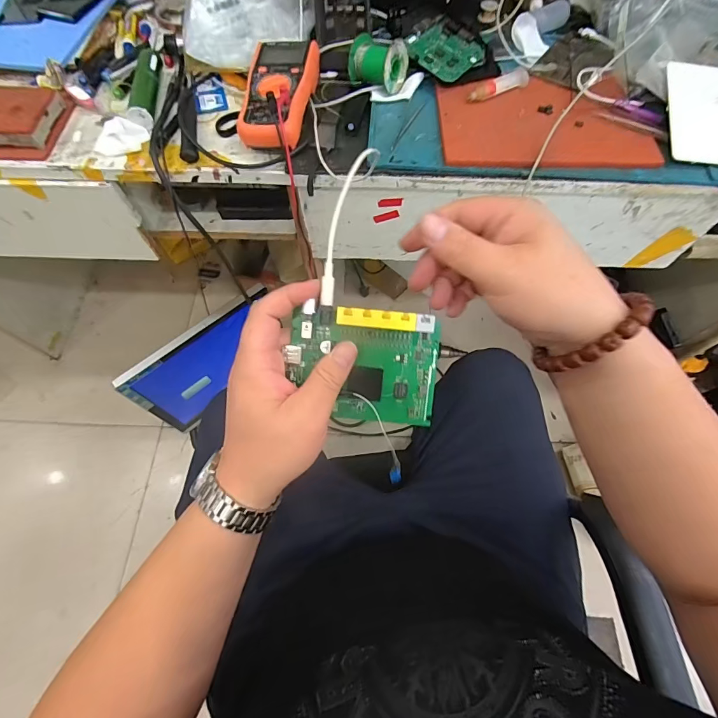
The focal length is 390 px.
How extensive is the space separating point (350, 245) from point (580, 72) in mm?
420

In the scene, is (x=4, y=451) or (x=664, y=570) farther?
(x=4, y=451)

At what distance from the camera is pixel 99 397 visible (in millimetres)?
1288

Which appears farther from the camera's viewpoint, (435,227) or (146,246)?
(146,246)

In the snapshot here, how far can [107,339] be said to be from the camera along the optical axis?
1311 millimetres

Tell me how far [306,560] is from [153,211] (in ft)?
2.056

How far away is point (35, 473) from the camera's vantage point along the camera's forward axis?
122.2cm

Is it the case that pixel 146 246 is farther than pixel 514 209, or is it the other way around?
pixel 146 246

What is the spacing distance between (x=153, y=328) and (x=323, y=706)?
4.542ft

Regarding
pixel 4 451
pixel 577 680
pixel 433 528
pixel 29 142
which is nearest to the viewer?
pixel 577 680

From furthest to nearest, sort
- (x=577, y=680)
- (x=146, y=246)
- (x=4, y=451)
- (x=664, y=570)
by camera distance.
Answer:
(x=4, y=451), (x=146, y=246), (x=664, y=570), (x=577, y=680)

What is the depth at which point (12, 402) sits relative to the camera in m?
1.210

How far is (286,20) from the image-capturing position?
0.589 metres

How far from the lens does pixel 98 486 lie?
1281mm

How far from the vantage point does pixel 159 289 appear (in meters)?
1.356

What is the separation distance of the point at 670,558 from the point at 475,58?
66.5 cm

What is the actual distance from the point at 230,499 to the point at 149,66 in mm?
667

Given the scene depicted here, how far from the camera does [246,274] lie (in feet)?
4.252

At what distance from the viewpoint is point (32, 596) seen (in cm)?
115.9

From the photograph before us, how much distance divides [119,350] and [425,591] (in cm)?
128.8

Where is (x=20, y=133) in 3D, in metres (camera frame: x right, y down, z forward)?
(-0.453, -0.302, 0.520)

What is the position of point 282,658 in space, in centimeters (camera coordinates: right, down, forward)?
(-7.1, 27.7, 35.9)

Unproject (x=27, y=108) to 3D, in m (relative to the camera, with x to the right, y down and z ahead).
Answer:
(-0.465, -0.351, 0.544)
